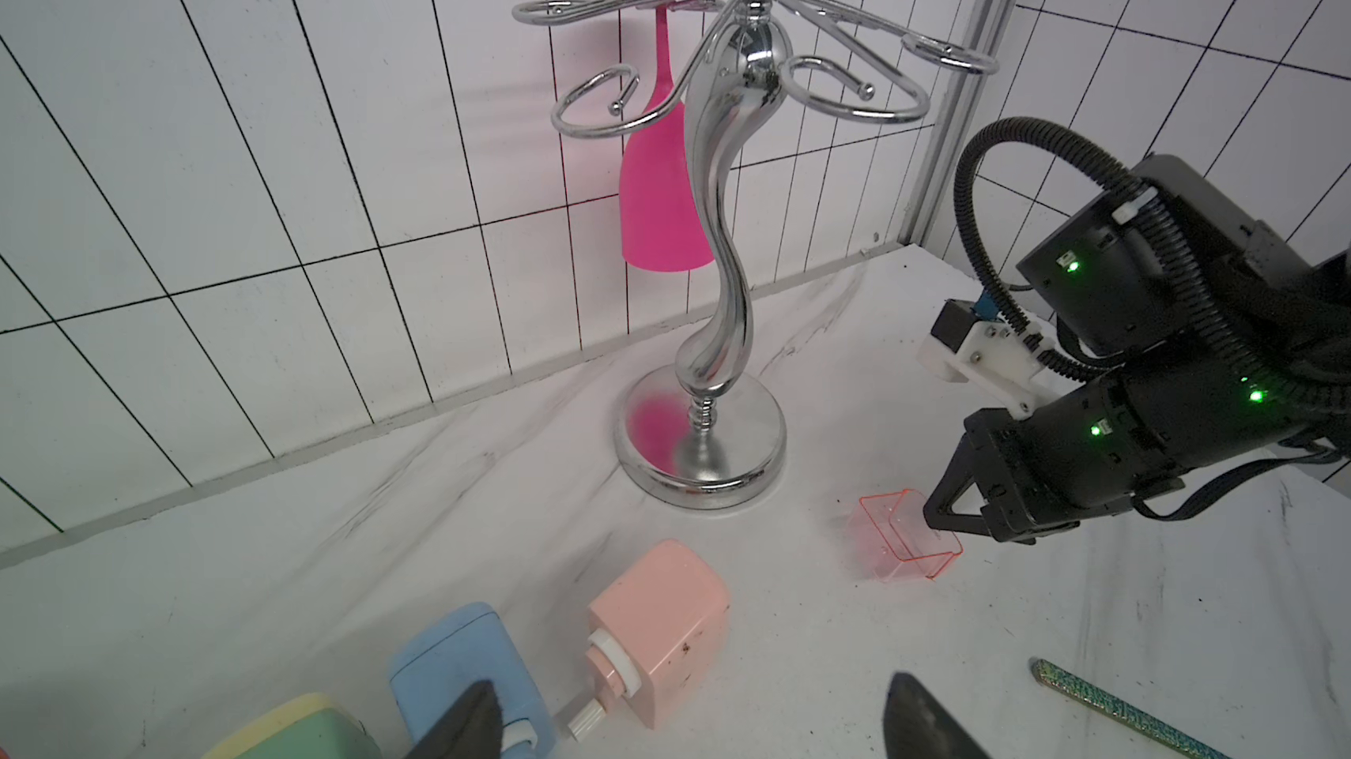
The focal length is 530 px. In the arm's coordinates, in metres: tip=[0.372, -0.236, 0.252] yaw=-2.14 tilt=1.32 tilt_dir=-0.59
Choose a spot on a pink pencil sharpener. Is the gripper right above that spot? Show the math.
Pink pencil sharpener: at (663, 626)
Spot straight below the gripper: below the image
Gap right in the image: about 0.005 m
Gap up in the image: about 0.090 m
Image right, in the arm's axes = (cos(yaw), sin(yaw)) = (cos(-2.14), sin(-2.14)) = (-0.539, -0.842)
Image up, in the arm's axes = (-sin(yaw), cos(yaw)) = (0.842, -0.539)
Move = gap right * image right + gap up * image up = 0.005 * (-0.539, -0.842) + 0.090 * (0.842, -0.539) = (0.073, -0.053) m
Goal = tip + move = (0.372, -0.236) + (0.073, -0.053) = (0.445, -0.289) m
Distance to move = sqrt(0.073^2 + (-0.053)^2) = 0.090 m
Lined up (within 0.02 m)? 0.090 >= 0.02, so no
